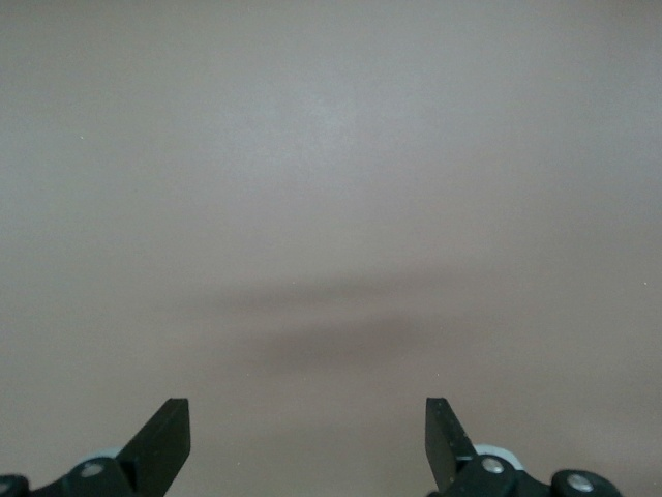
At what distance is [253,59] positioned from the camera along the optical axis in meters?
0.54

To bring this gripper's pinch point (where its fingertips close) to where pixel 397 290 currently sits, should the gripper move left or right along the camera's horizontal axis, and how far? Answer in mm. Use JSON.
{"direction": "right", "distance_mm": 104}

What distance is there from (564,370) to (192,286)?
0.58m

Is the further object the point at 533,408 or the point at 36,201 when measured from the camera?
the point at 533,408

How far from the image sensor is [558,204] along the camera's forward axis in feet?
1.89

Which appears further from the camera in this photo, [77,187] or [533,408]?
[533,408]

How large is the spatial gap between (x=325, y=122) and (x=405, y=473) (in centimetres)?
55.4

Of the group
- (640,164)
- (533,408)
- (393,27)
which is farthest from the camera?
(533,408)

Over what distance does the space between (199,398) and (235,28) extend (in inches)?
21.03

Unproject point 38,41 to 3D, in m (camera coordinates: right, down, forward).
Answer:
(-0.393, -0.281, 0.530)

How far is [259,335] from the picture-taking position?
0.60 metres

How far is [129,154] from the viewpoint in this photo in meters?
0.56

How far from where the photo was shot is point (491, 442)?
2.068ft

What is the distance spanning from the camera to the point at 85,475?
10.1cm

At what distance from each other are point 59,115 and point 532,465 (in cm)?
87.8

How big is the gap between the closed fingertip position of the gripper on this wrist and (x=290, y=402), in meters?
0.49

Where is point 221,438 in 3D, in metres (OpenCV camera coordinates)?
(-0.176, 0.290, 0.624)

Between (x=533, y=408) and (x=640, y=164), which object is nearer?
(x=640, y=164)

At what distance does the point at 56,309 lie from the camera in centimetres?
58.8

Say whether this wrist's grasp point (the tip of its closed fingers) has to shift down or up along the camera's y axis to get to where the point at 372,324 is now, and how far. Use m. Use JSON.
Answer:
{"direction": "down", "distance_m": 0.045}

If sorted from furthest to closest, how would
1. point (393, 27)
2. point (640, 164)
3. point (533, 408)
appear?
point (533, 408)
point (640, 164)
point (393, 27)

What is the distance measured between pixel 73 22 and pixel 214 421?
23.49 inches

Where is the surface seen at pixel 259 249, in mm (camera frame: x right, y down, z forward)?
(-108, -6, 579)

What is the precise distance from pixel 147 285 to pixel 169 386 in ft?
0.53

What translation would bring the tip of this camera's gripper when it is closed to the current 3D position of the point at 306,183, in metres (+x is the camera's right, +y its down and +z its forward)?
(-0.028, -0.160, 0.401)

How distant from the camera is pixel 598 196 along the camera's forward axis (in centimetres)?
57.6

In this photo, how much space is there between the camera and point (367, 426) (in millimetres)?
624
